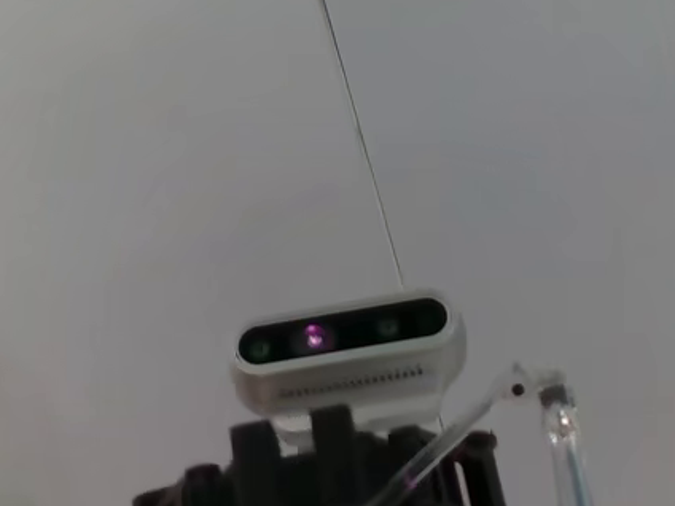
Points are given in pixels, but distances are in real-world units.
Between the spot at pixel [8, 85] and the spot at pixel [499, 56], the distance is 17.2 inches.
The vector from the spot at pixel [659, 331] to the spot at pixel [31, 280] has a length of 21.4 inches.
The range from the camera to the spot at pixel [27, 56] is 34.2 inches.
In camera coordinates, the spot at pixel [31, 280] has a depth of 33.4 inches.
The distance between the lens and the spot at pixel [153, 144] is 33.7 inches.
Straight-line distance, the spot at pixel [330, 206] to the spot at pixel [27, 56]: 11.9 inches.
